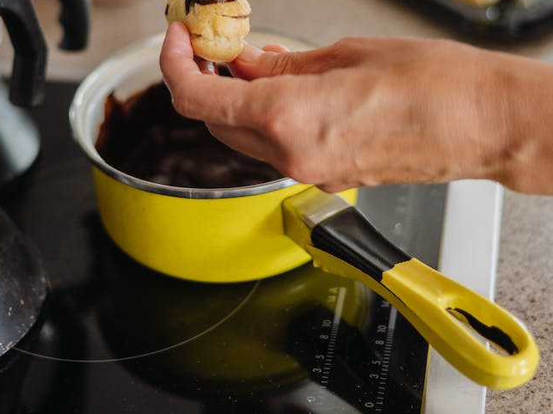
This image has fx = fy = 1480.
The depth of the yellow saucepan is 77.6cm.
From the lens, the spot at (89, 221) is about 83.7cm away.
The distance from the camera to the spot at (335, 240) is 74.5cm.
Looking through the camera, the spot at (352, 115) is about 68.6cm away.
